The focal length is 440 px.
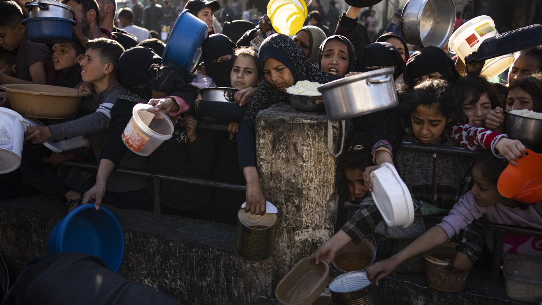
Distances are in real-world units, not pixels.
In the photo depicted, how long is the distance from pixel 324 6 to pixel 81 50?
53.2ft

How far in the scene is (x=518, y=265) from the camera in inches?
90.2

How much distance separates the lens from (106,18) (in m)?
5.30

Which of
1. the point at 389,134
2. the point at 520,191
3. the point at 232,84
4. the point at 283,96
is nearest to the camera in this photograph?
the point at 520,191

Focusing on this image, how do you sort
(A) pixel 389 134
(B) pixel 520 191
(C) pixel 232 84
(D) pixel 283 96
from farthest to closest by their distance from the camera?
(C) pixel 232 84 → (D) pixel 283 96 → (A) pixel 389 134 → (B) pixel 520 191

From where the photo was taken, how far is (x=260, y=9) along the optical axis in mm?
19581

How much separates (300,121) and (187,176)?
3.39 ft

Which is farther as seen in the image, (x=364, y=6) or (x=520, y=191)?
(x=364, y=6)

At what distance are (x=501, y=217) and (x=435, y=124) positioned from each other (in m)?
0.62

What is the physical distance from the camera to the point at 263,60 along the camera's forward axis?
9.30 ft

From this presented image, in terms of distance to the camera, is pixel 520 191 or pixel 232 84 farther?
pixel 232 84

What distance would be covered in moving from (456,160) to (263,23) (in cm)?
265

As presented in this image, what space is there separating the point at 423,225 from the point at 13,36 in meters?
4.01

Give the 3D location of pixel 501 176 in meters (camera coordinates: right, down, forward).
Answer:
(1.12, 0.12, 2.12)

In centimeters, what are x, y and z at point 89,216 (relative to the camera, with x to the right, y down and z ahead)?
(-123, 43, 301)

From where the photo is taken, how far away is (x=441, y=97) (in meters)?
2.52

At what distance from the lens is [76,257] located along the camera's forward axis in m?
1.92

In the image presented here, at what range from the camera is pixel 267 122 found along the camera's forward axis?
259 cm

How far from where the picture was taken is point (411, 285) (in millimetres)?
2500

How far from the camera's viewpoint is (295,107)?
2628 millimetres

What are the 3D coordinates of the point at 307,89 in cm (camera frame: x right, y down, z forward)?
(22, -37, 261)

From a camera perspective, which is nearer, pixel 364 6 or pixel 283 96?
pixel 283 96

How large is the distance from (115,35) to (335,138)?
3.29m
